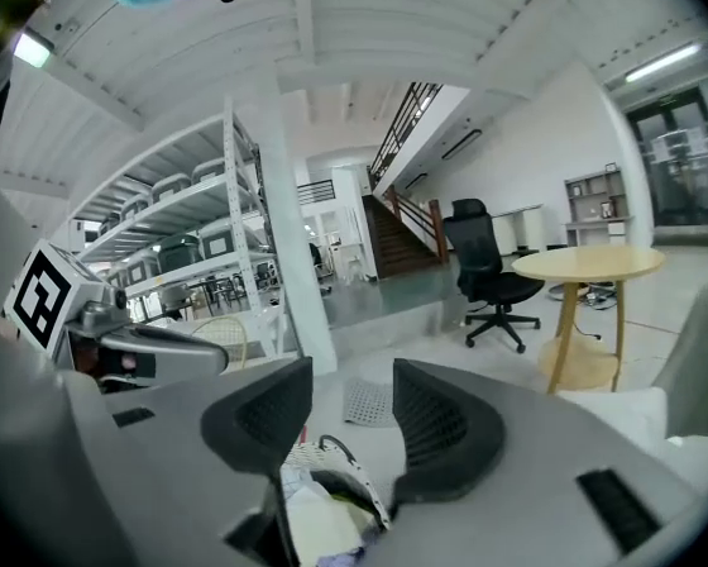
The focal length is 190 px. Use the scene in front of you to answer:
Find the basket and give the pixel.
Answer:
(330, 452)

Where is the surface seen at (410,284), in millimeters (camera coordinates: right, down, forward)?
(785, 13, 2610)

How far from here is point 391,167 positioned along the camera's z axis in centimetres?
479.9

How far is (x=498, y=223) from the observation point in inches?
112.52

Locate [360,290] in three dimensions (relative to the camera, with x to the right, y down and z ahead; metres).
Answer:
(0.108, 0.110, 2.968)

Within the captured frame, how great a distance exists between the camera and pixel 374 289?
281.1 centimetres

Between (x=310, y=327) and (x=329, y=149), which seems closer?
(x=310, y=327)

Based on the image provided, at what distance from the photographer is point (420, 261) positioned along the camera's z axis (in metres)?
3.840

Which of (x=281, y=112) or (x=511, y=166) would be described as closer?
(x=281, y=112)

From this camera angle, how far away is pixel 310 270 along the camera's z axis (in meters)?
1.379

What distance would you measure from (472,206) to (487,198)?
9.160 ft

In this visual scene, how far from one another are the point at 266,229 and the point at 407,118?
447.1 cm

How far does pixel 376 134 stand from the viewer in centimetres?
686.5

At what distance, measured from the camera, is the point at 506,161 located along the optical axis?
8.295 ft

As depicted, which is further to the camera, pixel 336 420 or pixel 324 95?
pixel 324 95

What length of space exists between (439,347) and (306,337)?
1068 mm

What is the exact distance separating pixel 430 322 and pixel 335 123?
8770 mm

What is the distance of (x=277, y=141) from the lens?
1.218 meters
